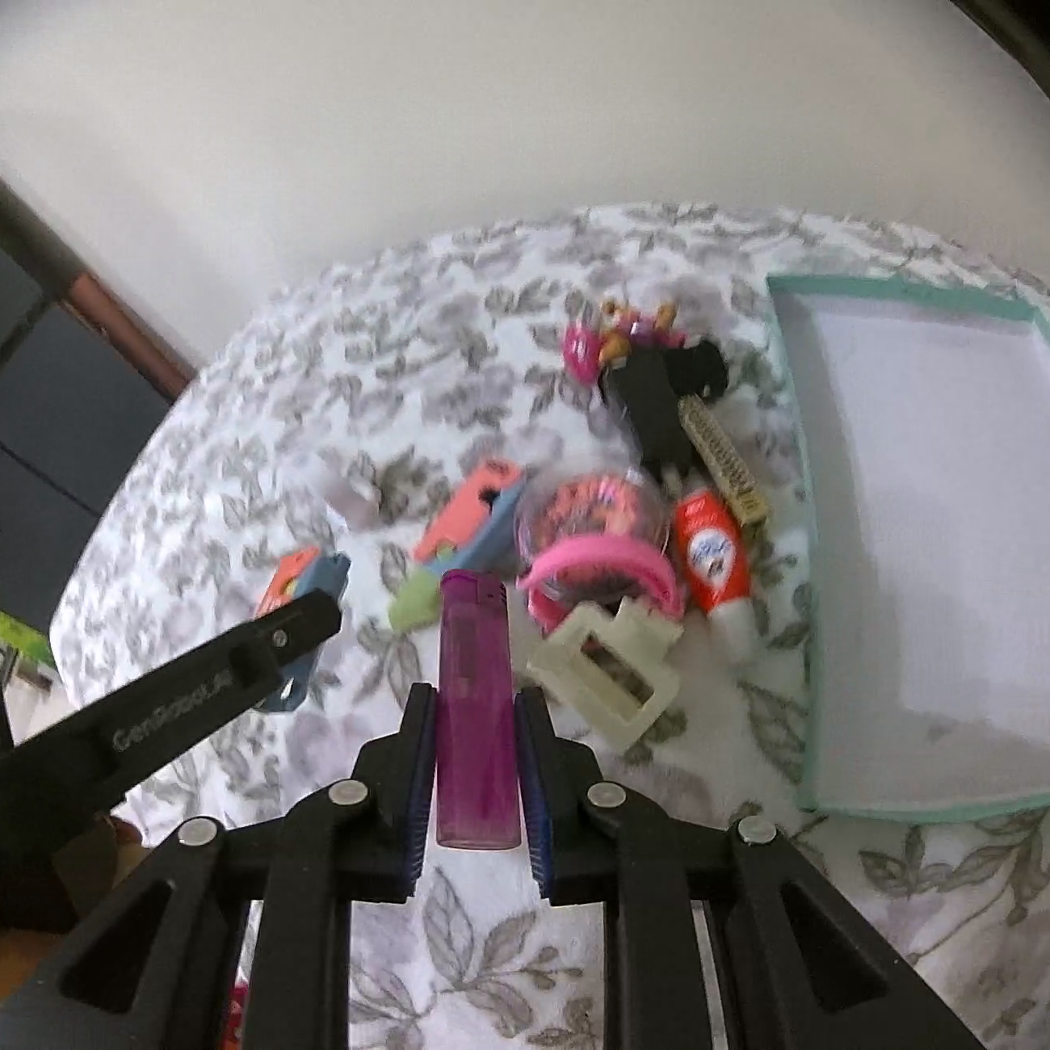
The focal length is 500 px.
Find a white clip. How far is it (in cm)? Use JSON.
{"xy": [624, 690], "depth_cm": 17.6}
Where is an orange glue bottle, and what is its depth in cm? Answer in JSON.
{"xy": [710, 552], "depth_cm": 18.7}
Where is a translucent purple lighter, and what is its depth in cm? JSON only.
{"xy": [476, 690], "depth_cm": 12.4}
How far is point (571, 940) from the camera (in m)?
0.153
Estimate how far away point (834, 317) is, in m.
0.221
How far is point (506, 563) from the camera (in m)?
0.251
